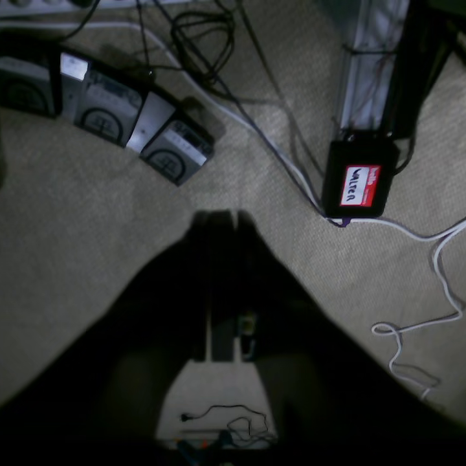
[request] Is the width of the red-white label above 3.3cm? (Y/N)
[reply] Y
[request] At what distance from the camera does the red-white label appear?
[reply] 57.5cm
